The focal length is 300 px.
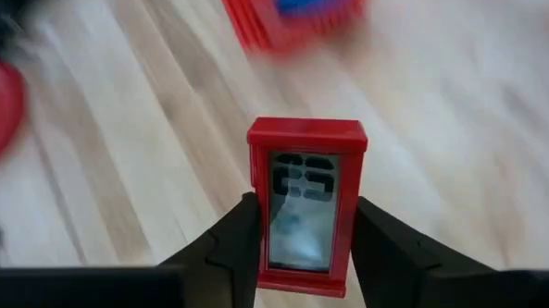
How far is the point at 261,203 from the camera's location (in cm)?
9.6

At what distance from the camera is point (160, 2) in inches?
13.55

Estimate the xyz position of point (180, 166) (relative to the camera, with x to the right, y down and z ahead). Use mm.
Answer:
(-96, 13, 309)

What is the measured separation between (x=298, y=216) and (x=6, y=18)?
0.561 meters

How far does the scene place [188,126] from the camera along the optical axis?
1.022 feet

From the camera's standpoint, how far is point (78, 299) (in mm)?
35

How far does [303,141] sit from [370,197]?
0.174 m

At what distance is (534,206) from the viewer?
20.3 centimetres

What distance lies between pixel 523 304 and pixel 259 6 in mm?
290

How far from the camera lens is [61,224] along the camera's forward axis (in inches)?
14.26

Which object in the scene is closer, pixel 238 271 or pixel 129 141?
pixel 238 271

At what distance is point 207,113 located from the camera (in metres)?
0.305

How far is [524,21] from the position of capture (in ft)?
0.708

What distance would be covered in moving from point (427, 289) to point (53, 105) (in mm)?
472

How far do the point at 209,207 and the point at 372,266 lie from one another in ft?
0.758

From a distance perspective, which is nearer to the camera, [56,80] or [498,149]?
[498,149]

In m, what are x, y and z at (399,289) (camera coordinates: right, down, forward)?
(0.028, 0.031, 0.067)

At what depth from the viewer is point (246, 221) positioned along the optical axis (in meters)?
0.080

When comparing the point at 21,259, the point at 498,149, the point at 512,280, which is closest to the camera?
the point at 512,280

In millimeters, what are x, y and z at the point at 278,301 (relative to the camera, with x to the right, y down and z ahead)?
(3, 129, 258)

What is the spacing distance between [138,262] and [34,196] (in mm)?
190

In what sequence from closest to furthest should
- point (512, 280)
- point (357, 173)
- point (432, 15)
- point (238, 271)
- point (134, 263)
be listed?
point (512, 280), point (238, 271), point (357, 173), point (432, 15), point (134, 263)

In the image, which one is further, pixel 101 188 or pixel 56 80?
pixel 56 80
